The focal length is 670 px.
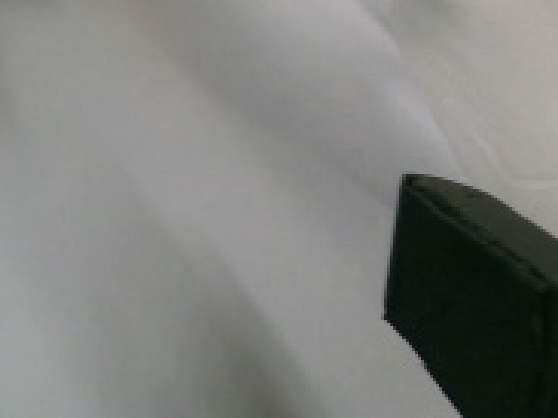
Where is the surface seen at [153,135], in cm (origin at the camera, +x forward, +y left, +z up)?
(17.2, 3.3, 1.9)

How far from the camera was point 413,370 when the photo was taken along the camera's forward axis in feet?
0.48

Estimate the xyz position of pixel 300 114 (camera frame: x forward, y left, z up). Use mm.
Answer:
(179, -5, 25)

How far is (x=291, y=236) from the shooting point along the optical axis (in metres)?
0.16

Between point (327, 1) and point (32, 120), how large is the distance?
94 millimetres

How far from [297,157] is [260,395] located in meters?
0.06

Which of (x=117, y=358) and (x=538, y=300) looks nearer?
(x=538, y=300)

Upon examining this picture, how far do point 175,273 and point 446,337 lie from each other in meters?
0.07

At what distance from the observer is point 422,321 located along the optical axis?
3.84 inches

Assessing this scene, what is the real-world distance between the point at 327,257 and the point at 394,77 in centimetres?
5.9

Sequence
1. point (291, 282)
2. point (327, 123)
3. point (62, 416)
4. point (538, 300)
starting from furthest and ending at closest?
1. point (327, 123)
2. point (291, 282)
3. point (62, 416)
4. point (538, 300)

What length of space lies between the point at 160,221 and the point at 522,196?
0.09 m

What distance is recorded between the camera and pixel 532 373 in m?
0.08

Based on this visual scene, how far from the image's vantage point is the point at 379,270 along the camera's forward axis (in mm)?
157

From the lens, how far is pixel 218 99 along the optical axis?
180 millimetres

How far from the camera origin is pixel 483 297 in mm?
86

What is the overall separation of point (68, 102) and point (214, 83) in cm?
4.1

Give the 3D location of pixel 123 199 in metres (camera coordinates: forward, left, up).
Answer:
(0.161, 0.039, 0.002)

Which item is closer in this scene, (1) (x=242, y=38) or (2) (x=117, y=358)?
(2) (x=117, y=358)

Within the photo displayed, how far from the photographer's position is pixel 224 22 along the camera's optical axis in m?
0.20

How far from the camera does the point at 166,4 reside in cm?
19.8

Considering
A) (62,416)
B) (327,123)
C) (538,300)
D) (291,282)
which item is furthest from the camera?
(327,123)

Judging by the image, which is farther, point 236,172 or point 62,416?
point 236,172
